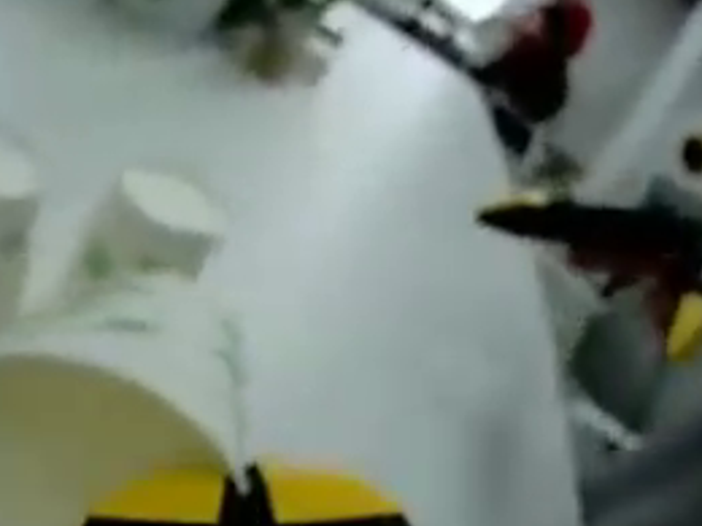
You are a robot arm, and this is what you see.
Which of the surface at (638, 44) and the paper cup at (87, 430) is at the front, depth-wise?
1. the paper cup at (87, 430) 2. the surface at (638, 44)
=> 1.
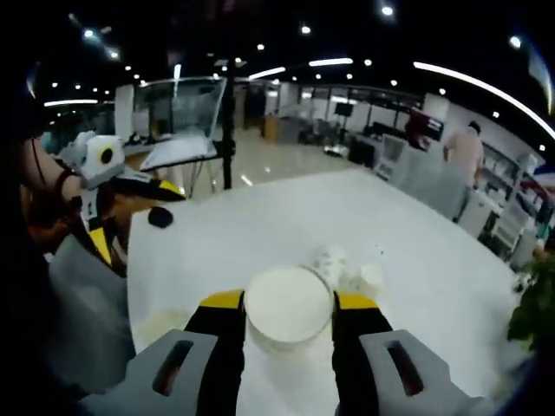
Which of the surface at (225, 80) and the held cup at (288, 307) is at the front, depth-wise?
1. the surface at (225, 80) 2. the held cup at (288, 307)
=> 2.
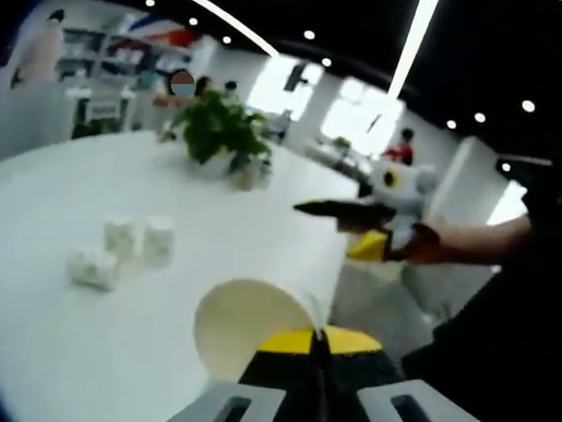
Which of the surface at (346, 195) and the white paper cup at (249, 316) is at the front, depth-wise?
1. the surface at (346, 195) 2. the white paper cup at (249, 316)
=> 2.
